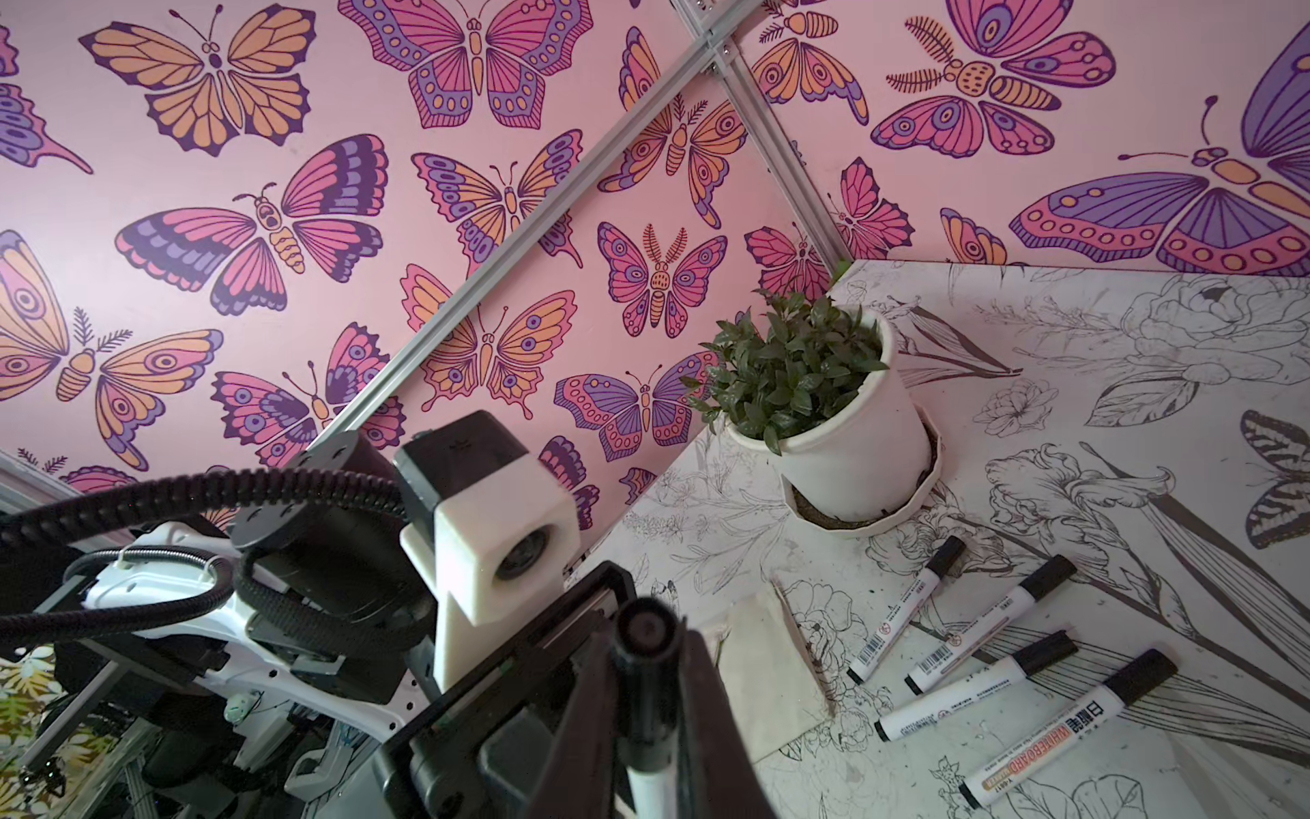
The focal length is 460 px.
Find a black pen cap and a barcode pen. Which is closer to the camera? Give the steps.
Black pen cap: pixel (1057, 570), depth ≈ 32.1 cm
Barcode pen: pixel (930, 575), depth ≈ 37.1 cm
Compare the depths: 32.1 < 37.1
Closer: black pen cap
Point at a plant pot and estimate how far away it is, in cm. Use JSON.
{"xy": [857, 465], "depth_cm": 39.7}
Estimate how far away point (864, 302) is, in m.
0.67
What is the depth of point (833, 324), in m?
0.43
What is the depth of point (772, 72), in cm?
64.0
